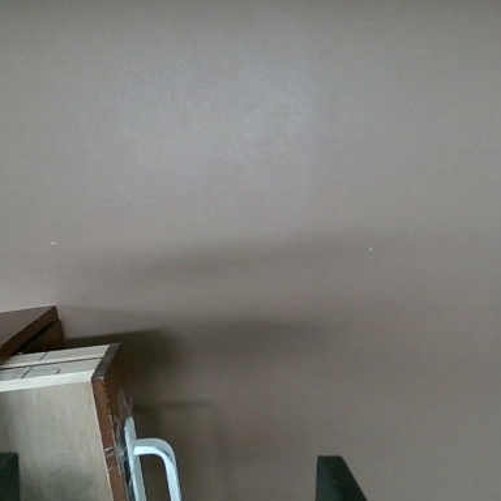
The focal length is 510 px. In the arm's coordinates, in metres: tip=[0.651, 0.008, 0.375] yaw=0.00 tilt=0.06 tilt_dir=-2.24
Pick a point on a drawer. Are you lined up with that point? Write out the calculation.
Drawer: at (47, 457)
Spot straight below the gripper: (202, 249)
Gap right in the image ≈ -0.112 m
Gap up in the image ≈ -0.129 m
Image right, in the arm's axes = (cos(yaw), sin(yaw)) = (cos(0.00), sin(0.00)) = (1.000, 0.000)
Image up, in the arm's axes = (-sin(yaw), cos(yaw)) = (0.000, 1.000)
Move = gap right × image right + gap up × image up = -0.112 × (1.000, 0.000) + (-0.129) × (0.000, 1.000) = (-0.112, -0.129) m
New position = tip + move = (0.651, 0.008) + (-0.112, -0.129) = (0.539, -0.121) m
Distance to move = √((-0.112)² + (-0.129)²) = 0.171 m
Lined up (within 0.02 m)? 0.171 ≥ 0.02, so no
